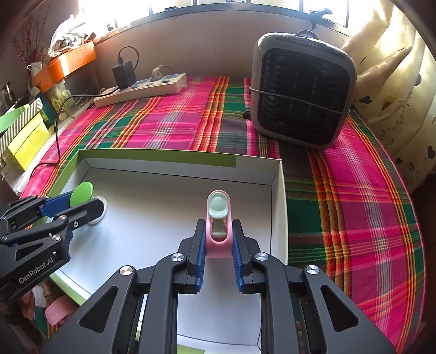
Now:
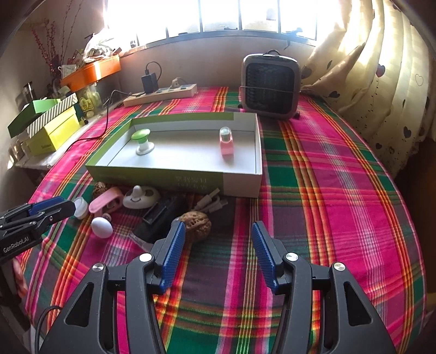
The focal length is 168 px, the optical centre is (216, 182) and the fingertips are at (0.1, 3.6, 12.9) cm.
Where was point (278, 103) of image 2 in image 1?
[313, 125]
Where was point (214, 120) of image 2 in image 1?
[202, 165]
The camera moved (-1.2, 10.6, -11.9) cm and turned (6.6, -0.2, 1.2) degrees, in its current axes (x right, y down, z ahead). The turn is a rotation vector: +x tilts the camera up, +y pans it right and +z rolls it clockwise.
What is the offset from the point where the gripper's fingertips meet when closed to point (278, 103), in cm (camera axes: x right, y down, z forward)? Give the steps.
In image 1: (313, 125)
Lens distortion: too large to triangulate
Estimated depth ≈ 28.0 cm
Right of the camera ≈ 11.9 cm
Down from the camera ≈ -15.3 cm
From the fingertips = (right, down, depth) - fingertips = (11.9, -15.3, 28.0) - (0.1, 3.6, 12.9) = (11.8, -18.9, 15.1) cm
Between the fingers? no
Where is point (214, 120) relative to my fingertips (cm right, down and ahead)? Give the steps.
In image 1: (202, 165)
Lens distortion: small
With the camera's turn undone = (202, 165) rotated by (-6.6, 0.2, -1.2) degrees = (203, 185)
Shift in y = 185 - 120 = 65 px
Pixels from centre = 185 - 182 = 3 px
Depth = (focal length * move down - pixels from centre * move ahead) / shift = (168 * 10.6 - 3 * (-11.9)) / 65 = (1780.8 - (-35.7)) / 65 = 1816.5 / 65 = 27.9 cm
Right of the camera ≈ -0.4 cm
Down from the camera ≈ -10.9 cm
From the fingertips = (right, down, depth) - fingertips = (-0.4, -10.9, 27.9) - (0.1, 3.6, 12.9) = (-0.5, -14.5, 15.0) cm
Between the fingers? no
